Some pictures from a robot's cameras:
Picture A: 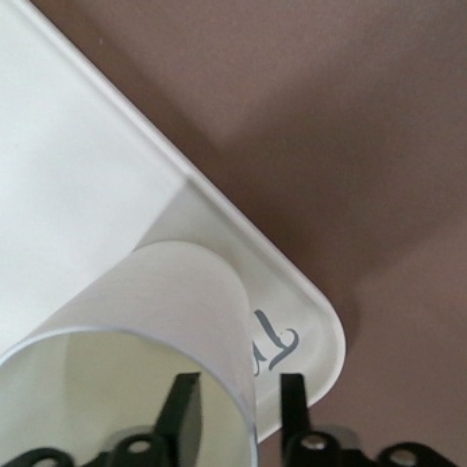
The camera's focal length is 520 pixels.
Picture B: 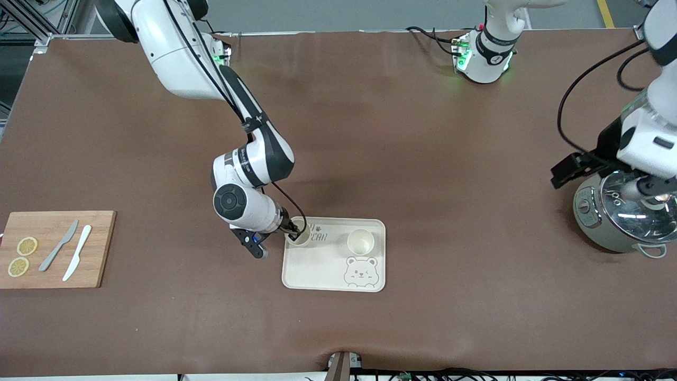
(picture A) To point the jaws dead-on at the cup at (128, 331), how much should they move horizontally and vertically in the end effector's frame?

Move 24 mm left and 35 mm up.

